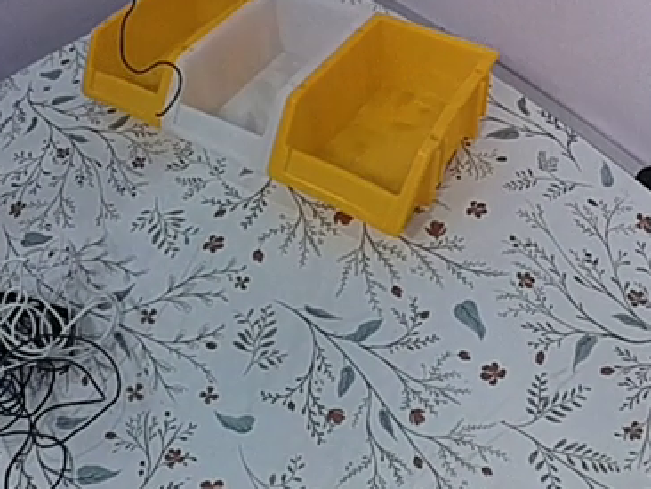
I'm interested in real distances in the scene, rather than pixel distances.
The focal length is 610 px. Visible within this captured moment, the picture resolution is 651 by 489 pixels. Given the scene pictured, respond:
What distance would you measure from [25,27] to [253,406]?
594mm

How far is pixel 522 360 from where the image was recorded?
40.0cm

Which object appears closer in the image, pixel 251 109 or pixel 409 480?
pixel 409 480

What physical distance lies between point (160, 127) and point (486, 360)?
1.121 ft

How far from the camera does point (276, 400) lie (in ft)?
1.303

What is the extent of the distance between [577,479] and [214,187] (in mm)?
367

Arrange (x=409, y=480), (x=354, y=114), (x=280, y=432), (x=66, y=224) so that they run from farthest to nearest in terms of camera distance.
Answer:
1. (x=354, y=114)
2. (x=66, y=224)
3. (x=280, y=432)
4. (x=409, y=480)

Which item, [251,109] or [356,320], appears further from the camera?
[251,109]

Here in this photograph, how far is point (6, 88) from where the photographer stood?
640 mm

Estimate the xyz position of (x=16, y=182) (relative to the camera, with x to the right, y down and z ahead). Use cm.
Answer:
(-30.3, -6.0, 54.1)

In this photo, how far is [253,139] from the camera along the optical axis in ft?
1.575

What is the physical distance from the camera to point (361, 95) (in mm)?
547

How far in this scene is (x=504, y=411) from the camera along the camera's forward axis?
37.9cm

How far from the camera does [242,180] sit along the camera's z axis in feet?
1.692

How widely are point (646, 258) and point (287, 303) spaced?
285 mm

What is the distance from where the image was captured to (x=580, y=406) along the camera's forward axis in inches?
14.79

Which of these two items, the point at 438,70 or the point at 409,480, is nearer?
the point at 409,480

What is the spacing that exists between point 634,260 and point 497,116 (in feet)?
0.613

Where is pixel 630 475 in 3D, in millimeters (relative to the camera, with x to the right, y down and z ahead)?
(200, 151, 343)

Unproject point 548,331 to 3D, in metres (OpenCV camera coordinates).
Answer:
(0.159, 0.062, 0.411)

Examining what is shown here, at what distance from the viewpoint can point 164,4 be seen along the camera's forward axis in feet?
1.963

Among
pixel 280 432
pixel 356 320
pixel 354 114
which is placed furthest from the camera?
pixel 354 114

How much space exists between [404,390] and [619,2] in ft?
1.181
